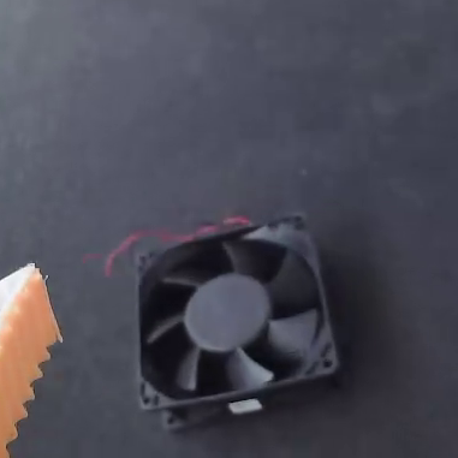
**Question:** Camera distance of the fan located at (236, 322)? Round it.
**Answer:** Roughly 30 centimeters.

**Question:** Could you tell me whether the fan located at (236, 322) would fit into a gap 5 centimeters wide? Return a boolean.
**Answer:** False

